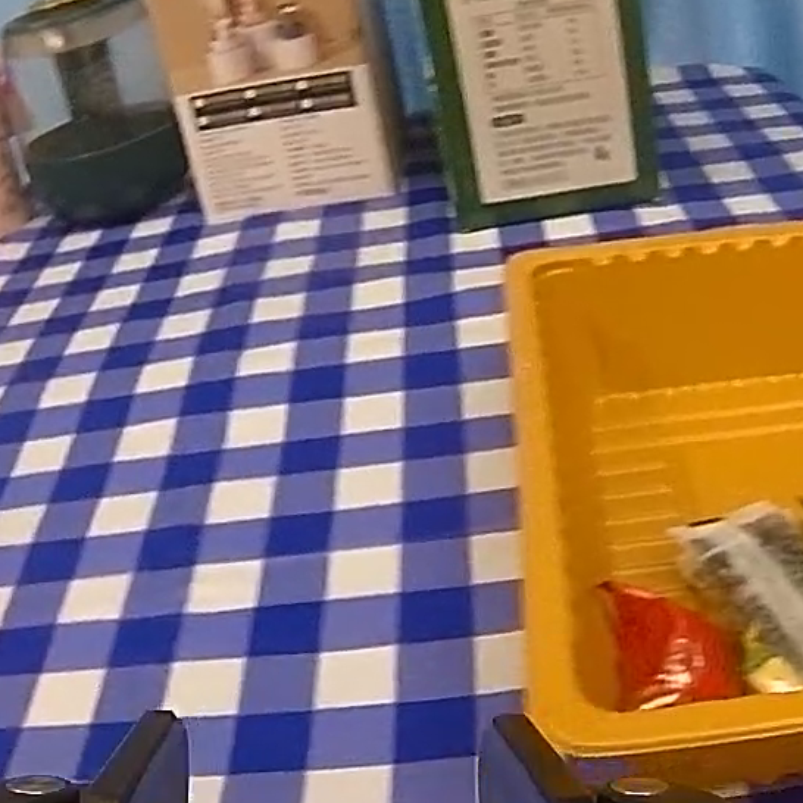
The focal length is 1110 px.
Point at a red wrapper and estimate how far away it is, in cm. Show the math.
Position in the image: (674, 655)
Opposite edges: (616, 648), (720, 633)
Size in pixels = √((720 − 616)² + (648 − 633)²) = 105 px
Real size ≈ 3.2 cm
Depth = focal length × real size ÷ size in pixels = 1110 × 3.2 ÷ 105 = 33.8 cm
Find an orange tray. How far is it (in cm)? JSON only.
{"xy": [690, 377], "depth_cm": 46.9}
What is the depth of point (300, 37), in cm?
65.3
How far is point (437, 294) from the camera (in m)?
0.577
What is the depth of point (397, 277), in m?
0.604
